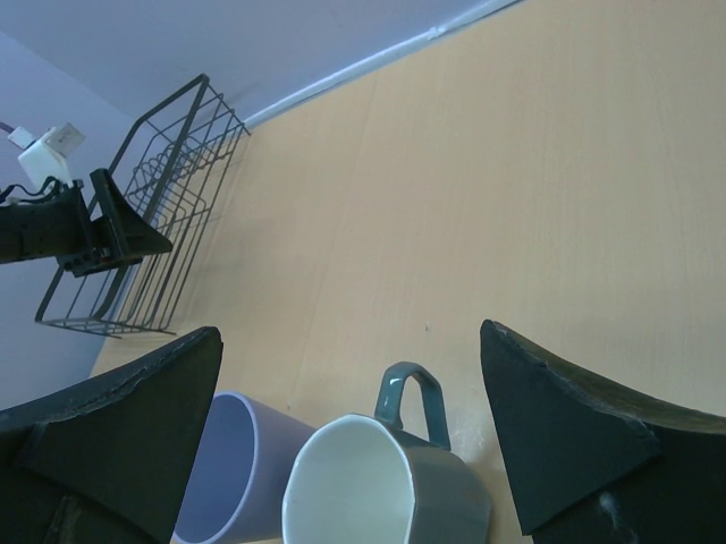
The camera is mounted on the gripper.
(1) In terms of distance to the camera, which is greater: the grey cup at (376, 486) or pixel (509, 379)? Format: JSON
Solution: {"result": "grey cup at (376, 486)"}
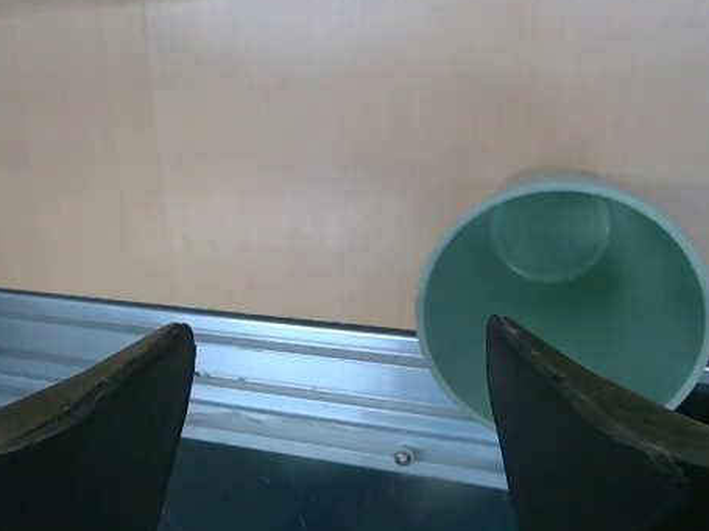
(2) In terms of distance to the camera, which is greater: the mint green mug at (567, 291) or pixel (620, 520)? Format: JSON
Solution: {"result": "mint green mug at (567, 291)"}
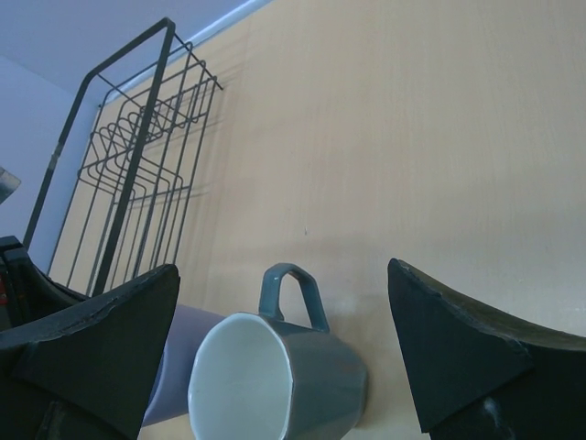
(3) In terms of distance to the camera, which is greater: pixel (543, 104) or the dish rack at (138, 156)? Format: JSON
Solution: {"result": "dish rack at (138, 156)"}
